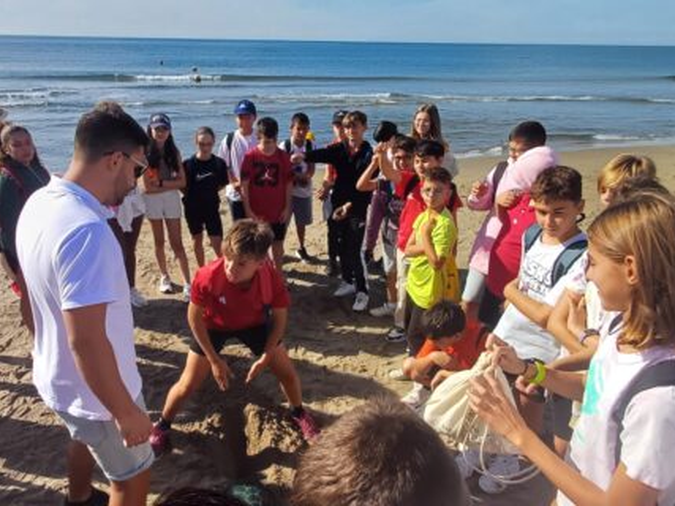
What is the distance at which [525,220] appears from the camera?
402 cm

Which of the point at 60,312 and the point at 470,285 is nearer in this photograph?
the point at 60,312

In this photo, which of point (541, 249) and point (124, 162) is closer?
point (124, 162)

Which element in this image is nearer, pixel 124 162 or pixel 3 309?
pixel 124 162

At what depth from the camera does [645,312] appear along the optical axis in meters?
1.79

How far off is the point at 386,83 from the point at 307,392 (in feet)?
136

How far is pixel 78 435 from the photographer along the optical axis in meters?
2.55

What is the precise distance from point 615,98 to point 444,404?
33.4 meters

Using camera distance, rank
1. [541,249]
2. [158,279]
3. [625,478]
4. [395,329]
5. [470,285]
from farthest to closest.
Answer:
[158,279], [395,329], [470,285], [541,249], [625,478]

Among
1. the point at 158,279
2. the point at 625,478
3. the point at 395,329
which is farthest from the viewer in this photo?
the point at 158,279

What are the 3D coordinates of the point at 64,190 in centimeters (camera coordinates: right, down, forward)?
(-103, -24, 224)

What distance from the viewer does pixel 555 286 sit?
123 inches

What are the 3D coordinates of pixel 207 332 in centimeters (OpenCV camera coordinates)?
(-80, 49, 374)

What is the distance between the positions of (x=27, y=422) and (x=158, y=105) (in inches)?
914

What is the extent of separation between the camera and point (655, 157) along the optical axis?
15.9 metres

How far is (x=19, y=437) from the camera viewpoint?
389 cm

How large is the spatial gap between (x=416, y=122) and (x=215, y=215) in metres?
2.17

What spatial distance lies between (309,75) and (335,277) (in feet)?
149

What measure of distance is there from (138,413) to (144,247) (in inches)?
224

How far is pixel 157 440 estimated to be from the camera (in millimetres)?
3776

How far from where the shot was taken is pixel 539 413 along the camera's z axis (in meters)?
3.52

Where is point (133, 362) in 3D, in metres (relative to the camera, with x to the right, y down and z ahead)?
(-0.89, 0.48, 2.61)

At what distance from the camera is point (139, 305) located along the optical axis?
5.93m
